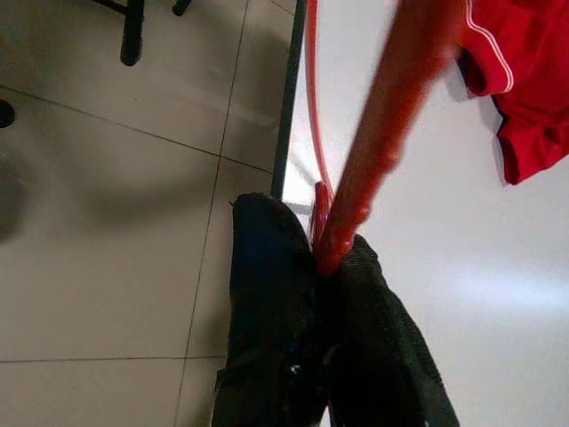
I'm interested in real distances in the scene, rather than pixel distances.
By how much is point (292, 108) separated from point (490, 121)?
261 mm

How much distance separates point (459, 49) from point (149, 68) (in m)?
0.785

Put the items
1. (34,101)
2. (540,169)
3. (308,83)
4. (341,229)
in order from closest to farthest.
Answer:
(341,229), (308,83), (540,169), (34,101)

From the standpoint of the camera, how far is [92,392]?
828mm

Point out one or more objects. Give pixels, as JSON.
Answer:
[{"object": "hanger", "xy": [391, 115]}]

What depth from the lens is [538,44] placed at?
344 mm

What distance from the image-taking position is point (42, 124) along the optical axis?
82.3cm

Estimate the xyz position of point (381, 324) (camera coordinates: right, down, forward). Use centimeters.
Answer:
(1.6, 1.9, 6.0)

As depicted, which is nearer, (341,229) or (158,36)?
(341,229)

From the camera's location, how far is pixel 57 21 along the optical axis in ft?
2.748

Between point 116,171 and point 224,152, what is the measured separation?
282mm

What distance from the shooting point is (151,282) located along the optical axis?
899mm

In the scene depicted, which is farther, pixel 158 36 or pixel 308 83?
pixel 158 36

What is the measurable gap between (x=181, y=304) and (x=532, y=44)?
87.3 centimetres

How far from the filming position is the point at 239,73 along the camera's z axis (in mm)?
1034

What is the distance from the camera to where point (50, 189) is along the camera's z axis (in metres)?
0.823

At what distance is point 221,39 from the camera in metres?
1.005

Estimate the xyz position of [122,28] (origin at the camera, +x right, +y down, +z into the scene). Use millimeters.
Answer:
(-395, -440, 878)
